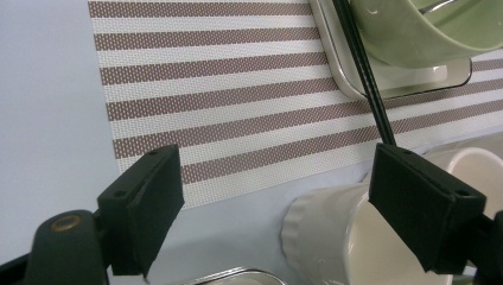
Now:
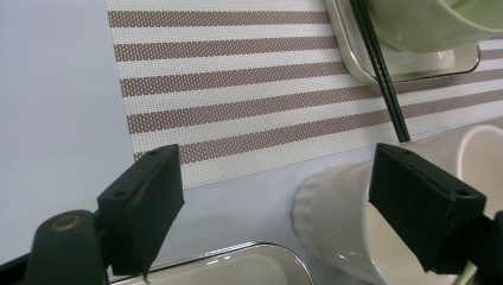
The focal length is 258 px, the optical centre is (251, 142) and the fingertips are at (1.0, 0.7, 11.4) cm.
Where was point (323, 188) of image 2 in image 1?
[310, 211]
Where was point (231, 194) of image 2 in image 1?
[220, 216]
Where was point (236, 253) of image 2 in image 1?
[227, 279]
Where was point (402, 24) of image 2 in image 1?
[391, 41]
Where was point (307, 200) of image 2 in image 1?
[294, 223]
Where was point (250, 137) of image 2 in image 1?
[238, 158]
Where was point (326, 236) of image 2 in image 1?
[312, 263]
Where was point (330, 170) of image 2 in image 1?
[318, 192]
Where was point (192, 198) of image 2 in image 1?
[181, 221]
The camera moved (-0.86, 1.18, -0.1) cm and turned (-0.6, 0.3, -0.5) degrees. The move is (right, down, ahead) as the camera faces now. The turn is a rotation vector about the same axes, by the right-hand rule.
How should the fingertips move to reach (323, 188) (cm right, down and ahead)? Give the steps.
Same point in image 1: (310, 211)
Lens distortion: small
Without the rotation = (310, 211) rotated by (0.6, -0.3, 0.5) degrees = (308, 209)
Parallax in y = 209 - 188 = 21 px
Pixels from centre = 209 - 142 = 67 px
Depth = (focal length · move down - pixels from centre · move ahead) / parallax = (258 · 1.18 - 67 · (-0.1)) / 21 = (304.44 - (-6.7)) / 21 = 311.14 / 21 = 14.8 cm
Right of the camera = (x - centre x) · depth / focal length = (323 - 251) · 14.8 / 258 = 4.1 cm
Down from the camera = (y - centre y) · depth / focal length = (188 - 142) · 14.8 / 258 = 2.6 cm
Offset = (right, down, depth) - fingertips = (4.1, 2.6, 14.8) - (1.0, 0.7, 11.4) = (3.1, 1.9, 3.4) cm
Is that point where the fingertips would close? no
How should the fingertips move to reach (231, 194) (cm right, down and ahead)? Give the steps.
Same point in image 1: (220, 216)
Lens distortion: small
Without the rotation = (220, 216) rotated by (0.6, -0.3, 0.5) degrees = (218, 213)
Parallax in y = 213 - 194 = 19 px
Pixels from centre = 213 - 142 = 71 px
Depth = (focal length · move down - pixels from centre · move ahead) / parallax = (258 · 1.18 - 71 · (-0.1)) / 19 = (304.44 - (-7.1)) / 19 = 311.54 / 19 = 16.4 cm
Right of the camera = (x - centre x) · depth / focal length = (231 - 251) · 16.4 / 258 = -1.3 cm
Down from the camera = (y - centre y) · depth / focal length = (194 - 142) · 16.4 / 258 = 3.3 cm
Offset = (right, down, depth) - fingertips = (-1.3, 3.3, 16.4) - (1.0, 0.7, 11.4) = (-2.3, 2.6, 5.0) cm
Is that point where the fingertips would close? no
